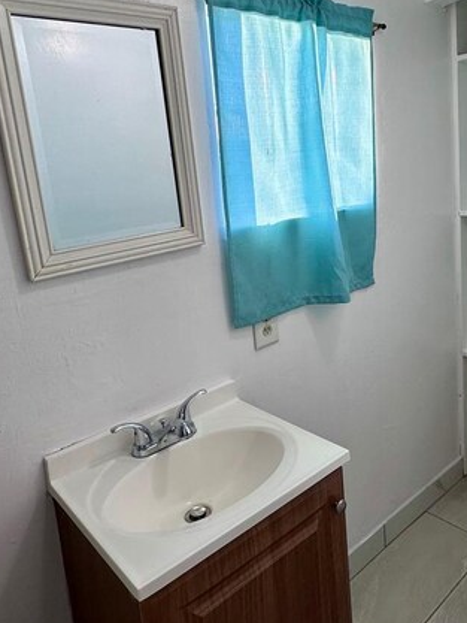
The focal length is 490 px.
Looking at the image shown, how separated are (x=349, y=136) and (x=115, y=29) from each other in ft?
2.57

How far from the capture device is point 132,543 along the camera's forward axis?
1.01 meters

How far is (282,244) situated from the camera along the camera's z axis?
58.3 inches

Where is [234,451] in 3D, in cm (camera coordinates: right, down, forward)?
(2, 35, 137)

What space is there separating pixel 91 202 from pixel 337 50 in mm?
931

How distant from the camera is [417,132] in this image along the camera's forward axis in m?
1.76

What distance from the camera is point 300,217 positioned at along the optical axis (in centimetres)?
149

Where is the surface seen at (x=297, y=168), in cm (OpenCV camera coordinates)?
(20, -44, 144)

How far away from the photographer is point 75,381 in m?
1.25

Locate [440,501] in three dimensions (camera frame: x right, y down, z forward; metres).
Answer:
(0.94, 0.83, 2.19)

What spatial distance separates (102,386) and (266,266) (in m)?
0.54

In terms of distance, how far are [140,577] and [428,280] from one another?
152 cm

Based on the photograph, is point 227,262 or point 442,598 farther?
point 442,598

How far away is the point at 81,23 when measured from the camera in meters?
1.10

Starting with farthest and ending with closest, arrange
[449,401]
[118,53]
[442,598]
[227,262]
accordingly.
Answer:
[449,401]
[442,598]
[227,262]
[118,53]

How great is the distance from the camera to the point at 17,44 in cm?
104

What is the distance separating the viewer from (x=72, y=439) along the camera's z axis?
127 cm

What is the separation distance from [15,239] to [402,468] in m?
1.68

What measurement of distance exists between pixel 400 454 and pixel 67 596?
1.27 m

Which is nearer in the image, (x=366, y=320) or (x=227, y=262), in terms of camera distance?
(x=227, y=262)

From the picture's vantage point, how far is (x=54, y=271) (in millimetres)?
1157

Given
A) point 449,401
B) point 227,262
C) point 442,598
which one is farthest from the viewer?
point 449,401
